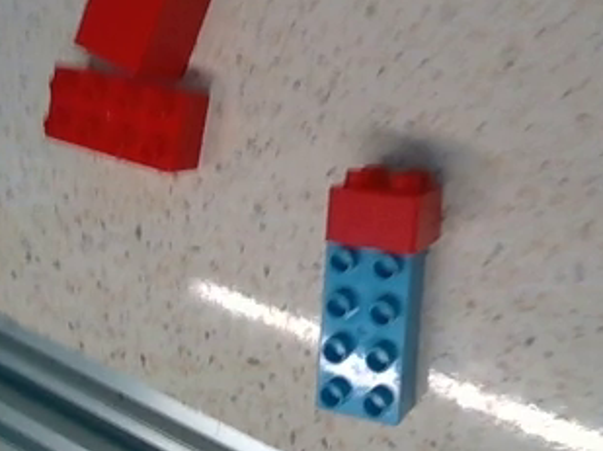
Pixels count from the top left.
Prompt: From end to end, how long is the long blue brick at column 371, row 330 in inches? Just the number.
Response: 2.3

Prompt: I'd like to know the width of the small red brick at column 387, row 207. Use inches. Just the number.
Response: 1.6

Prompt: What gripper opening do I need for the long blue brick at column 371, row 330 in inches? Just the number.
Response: 1.3

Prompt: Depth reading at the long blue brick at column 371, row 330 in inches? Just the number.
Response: 10.4

